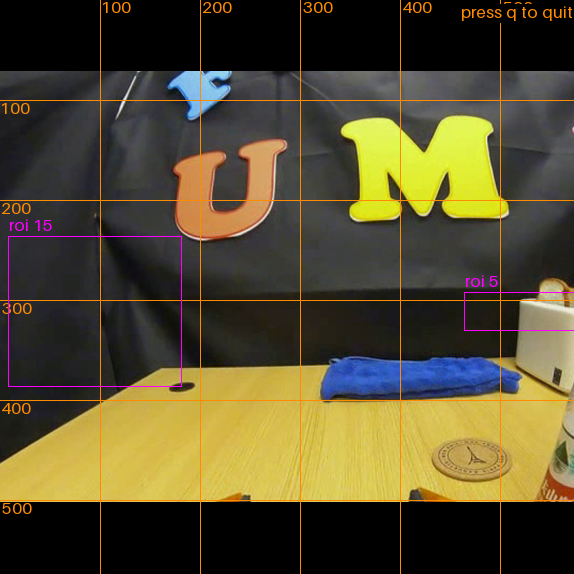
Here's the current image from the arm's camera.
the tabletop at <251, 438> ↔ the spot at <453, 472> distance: 251 mm.
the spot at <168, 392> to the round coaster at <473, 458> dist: 539 mm.
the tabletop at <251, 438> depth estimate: 391 mm.
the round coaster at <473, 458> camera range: 272 mm.
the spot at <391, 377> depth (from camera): 506 mm.
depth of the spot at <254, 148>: 803 mm.
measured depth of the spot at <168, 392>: 601 mm.
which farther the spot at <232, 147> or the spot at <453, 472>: The spot at <232, 147>.
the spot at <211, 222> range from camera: 805 mm.
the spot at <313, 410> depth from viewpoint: 468 mm.
